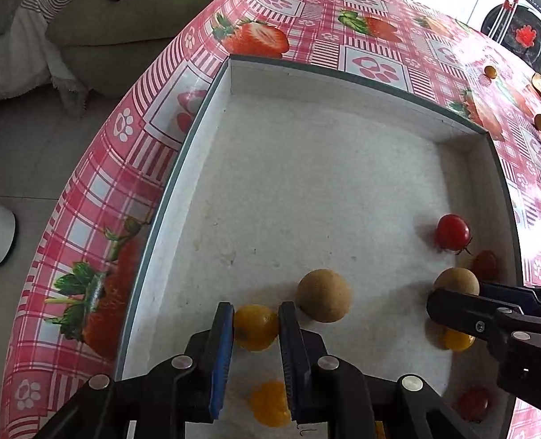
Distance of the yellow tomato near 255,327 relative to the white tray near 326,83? 157 mm
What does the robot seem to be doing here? It seems to be grasping a small orange-yellow round fruit with its black fingers.
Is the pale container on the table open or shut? Open
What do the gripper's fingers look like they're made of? They look like they're made of black plastic.
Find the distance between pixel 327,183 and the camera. 163 mm
